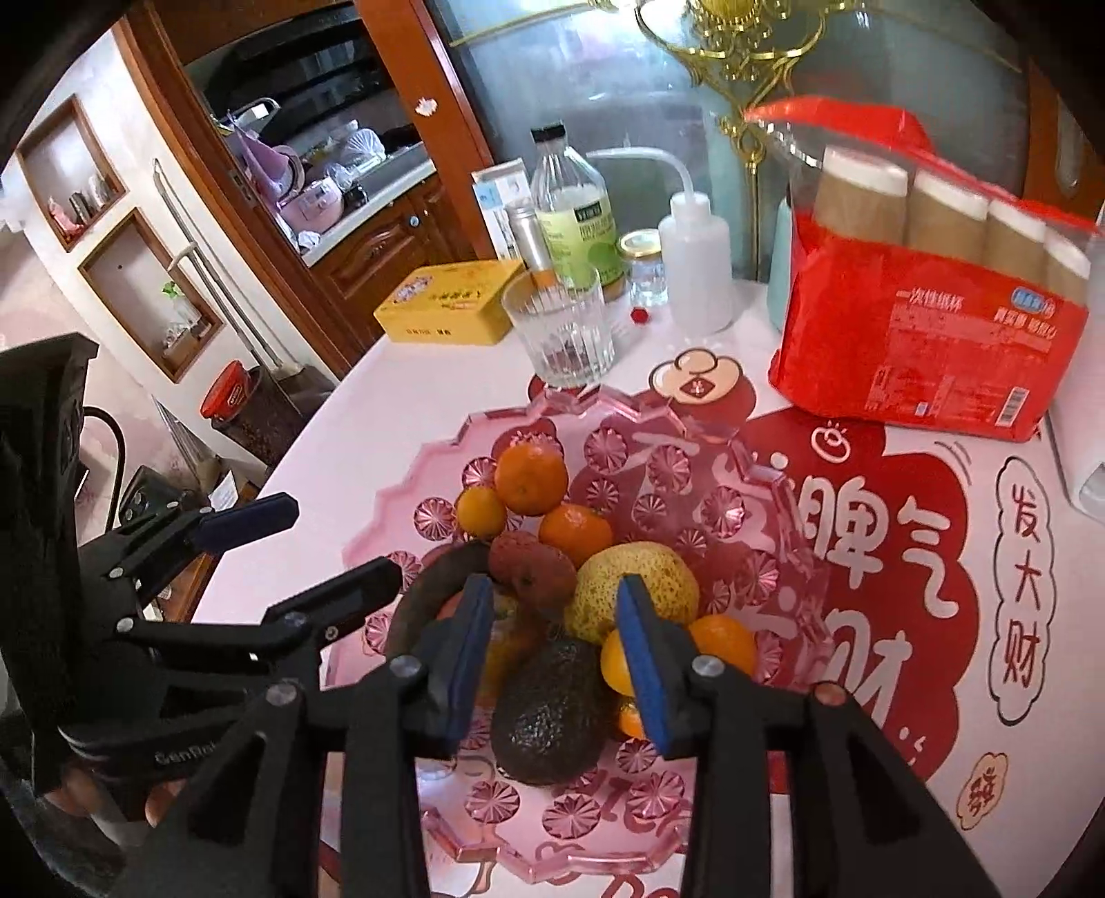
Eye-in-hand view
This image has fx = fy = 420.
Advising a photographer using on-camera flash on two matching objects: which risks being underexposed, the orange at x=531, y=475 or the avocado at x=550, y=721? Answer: the orange
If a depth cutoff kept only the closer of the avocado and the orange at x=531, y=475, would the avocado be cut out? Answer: no
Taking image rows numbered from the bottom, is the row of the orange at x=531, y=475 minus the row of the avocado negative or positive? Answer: positive
